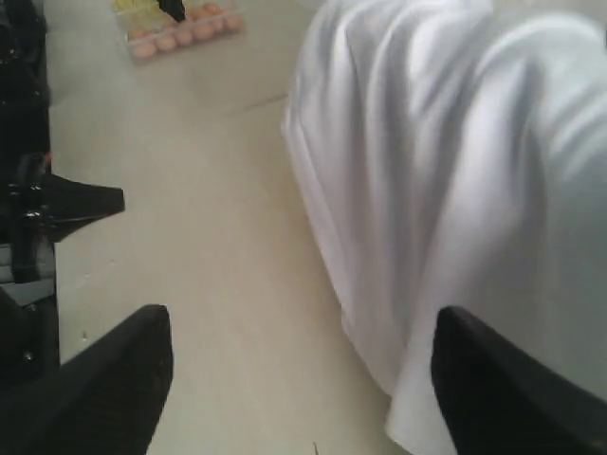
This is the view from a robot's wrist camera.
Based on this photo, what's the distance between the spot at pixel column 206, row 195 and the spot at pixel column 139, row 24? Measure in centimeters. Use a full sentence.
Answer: From the spot at pixel column 206, row 195 to the spot at pixel column 139, row 24 it is 74 cm.
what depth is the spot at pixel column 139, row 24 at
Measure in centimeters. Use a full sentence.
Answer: The distance from the camera to the spot at pixel column 139, row 24 comes out to 123 cm.
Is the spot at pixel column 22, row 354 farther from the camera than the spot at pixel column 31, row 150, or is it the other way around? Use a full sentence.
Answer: Between the spot at pixel column 22, row 354 and the spot at pixel column 31, row 150, the one lying at greater depth is the spot at pixel column 31, row 150.
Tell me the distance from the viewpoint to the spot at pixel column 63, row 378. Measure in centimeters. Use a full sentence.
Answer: In this image, the depth of the spot at pixel column 63, row 378 is roughly 8 cm.
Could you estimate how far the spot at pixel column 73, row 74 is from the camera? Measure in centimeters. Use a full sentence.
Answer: The depth at the spot at pixel column 73, row 74 is 115 cm.
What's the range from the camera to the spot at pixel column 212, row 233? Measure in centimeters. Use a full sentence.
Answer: From the viewpoint of this photo, the spot at pixel column 212, row 233 is 65 cm away.
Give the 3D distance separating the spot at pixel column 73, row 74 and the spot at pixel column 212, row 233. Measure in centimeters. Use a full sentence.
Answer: Going straight from the spot at pixel column 73, row 74 to the spot at pixel column 212, row 233 covers 76 cm.
